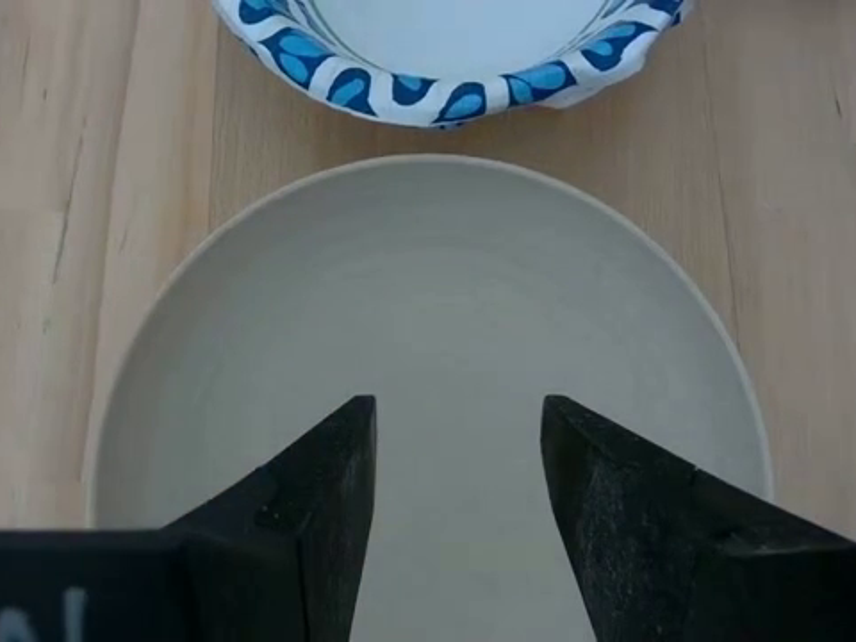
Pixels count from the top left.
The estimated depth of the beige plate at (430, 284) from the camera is 0.22 meters.
